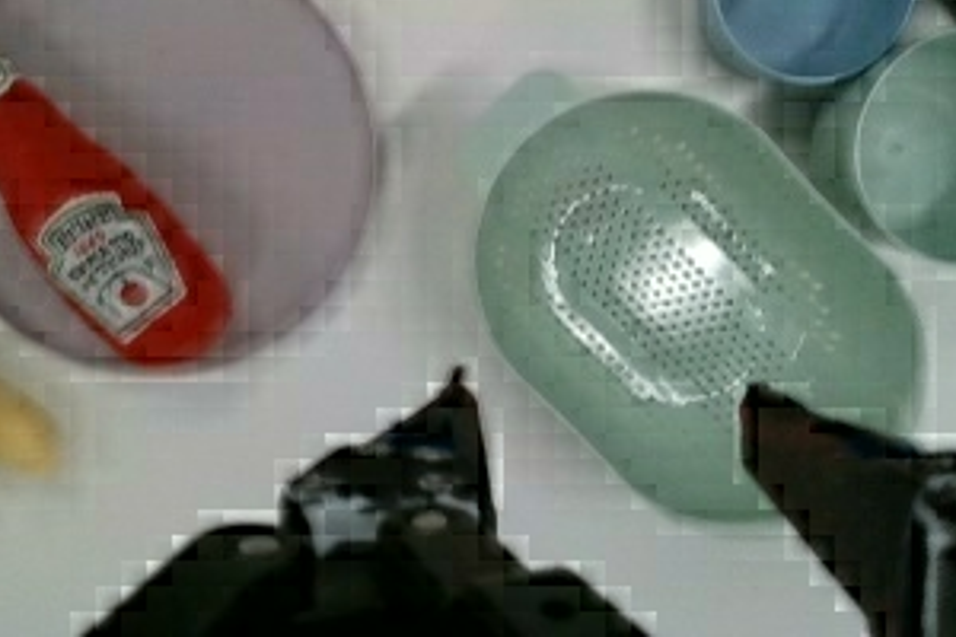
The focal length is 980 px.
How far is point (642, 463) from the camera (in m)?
0.526
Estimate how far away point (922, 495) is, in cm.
12.4
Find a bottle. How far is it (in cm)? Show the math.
Pixel: (125, 297)
Opposite edges: (22, 240), (108, 154)
Apparent size = sqrt((108 - 22)^2 + (240 - 154)^2) = 122 px
Physical size ≈ 6.1 cm
Distance = focal length * physical size / apparent size = 980 * 6.1 / 122 = 49.0 cm
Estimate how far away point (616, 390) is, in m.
0.537
